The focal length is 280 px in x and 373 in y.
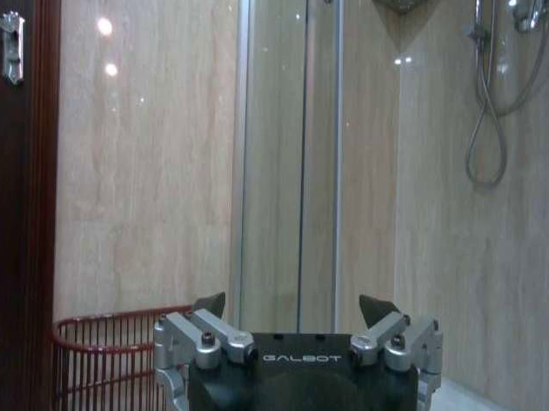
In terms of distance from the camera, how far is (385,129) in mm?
1371

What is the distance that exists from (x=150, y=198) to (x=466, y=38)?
130.9cm

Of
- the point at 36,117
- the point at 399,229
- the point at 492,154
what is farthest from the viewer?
the point at 399,229

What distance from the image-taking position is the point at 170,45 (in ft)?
2.992

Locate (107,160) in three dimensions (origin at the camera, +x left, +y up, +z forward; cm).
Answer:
(48.7, 9.9, 83.2)

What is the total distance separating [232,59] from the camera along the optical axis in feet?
3.307

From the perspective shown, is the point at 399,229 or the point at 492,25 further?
the point at 399,229

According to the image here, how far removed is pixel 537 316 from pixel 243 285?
981mm

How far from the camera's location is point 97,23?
2.698 ft

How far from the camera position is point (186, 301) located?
93.1cm

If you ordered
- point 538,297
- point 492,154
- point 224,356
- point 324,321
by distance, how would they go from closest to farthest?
point 224,356 < point 324,321 < point 538,297 < point 492,154

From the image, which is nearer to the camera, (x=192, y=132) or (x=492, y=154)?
(x=192, y=132)

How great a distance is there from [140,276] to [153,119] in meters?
0.367

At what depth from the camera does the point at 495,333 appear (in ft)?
3.327

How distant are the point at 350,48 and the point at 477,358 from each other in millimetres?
1063

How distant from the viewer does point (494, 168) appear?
1.046 metres

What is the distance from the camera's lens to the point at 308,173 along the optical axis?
667 millimetres

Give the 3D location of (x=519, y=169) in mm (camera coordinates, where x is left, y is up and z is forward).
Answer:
(-864, 94, 981)

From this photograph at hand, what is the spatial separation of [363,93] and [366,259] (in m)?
0.575

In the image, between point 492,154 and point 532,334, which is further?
point 492,154

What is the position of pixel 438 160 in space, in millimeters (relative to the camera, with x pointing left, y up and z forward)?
(-718, 149, 1231)

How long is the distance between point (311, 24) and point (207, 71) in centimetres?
42.8

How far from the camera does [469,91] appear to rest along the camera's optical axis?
113.5cm
